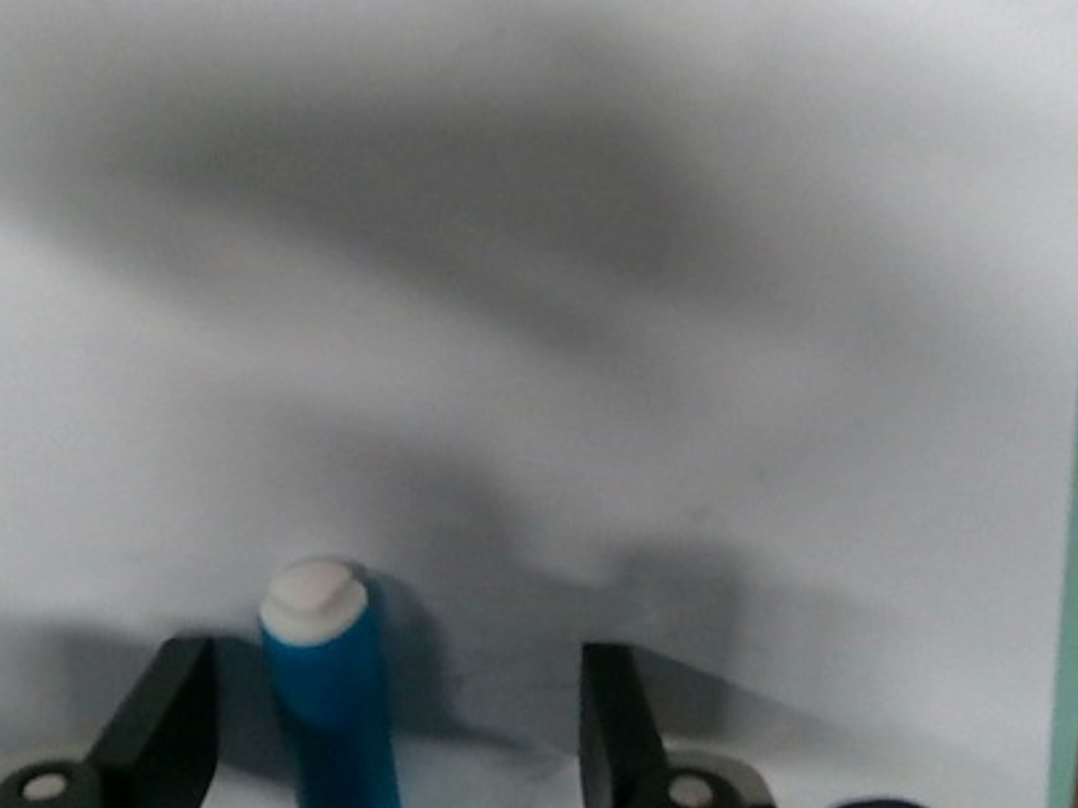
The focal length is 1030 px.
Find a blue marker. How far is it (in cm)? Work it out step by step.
Location: (345, 772)
Endpoints: (295, 766), (392, 754)
Apparent span = sqrt((392 - 295)**2 + (766 - 754)**2) = 98 px
Physical span ~ 1.4 cm
Distance = focal length * physical span / apparent span = 1030 * 1.4 / 98 = 14.7 cm
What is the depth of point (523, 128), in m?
0.13
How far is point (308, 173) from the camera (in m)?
0.14
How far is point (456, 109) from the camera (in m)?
0.13
